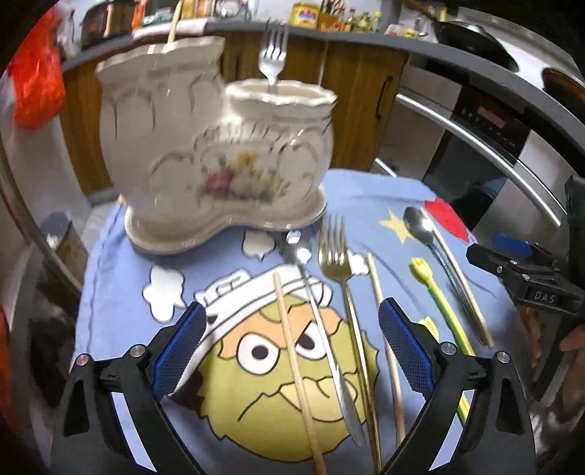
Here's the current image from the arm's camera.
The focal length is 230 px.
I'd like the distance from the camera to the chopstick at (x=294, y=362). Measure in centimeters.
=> Maybe 12.9 cm.
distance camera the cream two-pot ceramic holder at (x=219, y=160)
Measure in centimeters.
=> Its depth is about 12.6 cm.
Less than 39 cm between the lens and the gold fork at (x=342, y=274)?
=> Yes.
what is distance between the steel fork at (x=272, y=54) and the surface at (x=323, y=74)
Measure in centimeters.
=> The distance is about 88.1 cm.
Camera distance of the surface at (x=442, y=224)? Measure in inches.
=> 9.8 in from the camera.
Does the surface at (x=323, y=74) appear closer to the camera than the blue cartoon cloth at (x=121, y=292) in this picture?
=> No.
